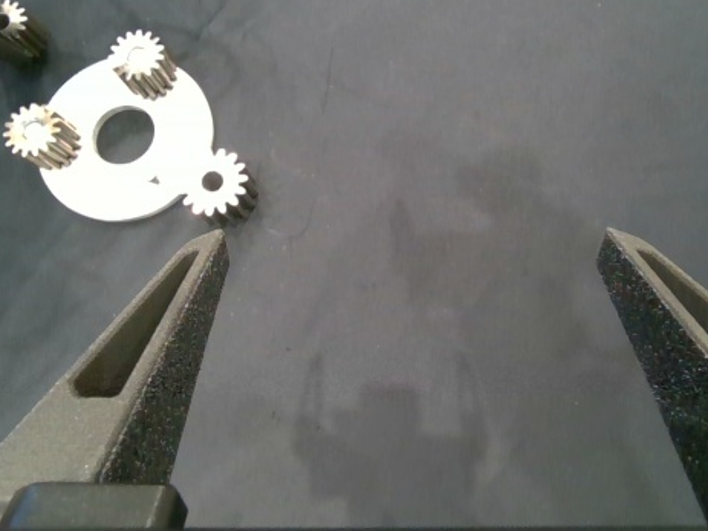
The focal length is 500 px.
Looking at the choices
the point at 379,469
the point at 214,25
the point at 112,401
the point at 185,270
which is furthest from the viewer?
the point at 214,25

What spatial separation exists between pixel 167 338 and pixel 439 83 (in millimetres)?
362

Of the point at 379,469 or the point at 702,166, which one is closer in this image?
the point at 379,469

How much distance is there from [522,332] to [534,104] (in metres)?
0.181

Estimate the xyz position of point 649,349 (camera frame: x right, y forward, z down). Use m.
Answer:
(0.061, 0.101, 0.017)

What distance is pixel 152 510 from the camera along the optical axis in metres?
0.062

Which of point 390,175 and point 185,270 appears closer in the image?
point 185,270

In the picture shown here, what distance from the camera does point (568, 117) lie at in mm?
386

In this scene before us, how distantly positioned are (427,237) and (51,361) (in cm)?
29.3

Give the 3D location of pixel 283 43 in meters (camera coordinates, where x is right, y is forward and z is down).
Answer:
(-0.058, 0.415, -0.185)

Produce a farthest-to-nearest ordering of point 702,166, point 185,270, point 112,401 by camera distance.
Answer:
point 702,166
point 185,270
point 112,401

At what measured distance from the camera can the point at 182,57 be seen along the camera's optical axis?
417 millimetres

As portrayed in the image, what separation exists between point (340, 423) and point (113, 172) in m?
0.257

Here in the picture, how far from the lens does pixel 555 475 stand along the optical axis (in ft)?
1.087

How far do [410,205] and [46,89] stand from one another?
31.8 centimetres

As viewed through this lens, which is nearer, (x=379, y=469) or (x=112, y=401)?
(x=112, y=401)

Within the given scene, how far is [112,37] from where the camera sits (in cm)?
42.6

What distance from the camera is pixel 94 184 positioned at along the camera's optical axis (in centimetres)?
38.7

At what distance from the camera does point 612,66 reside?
1.291ft

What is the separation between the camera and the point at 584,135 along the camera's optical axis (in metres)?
0.382

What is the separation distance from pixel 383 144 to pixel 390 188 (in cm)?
3.7

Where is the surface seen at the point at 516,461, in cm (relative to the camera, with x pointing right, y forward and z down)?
(11.1, 33.5, 13.4)

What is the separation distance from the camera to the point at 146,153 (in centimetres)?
39.0
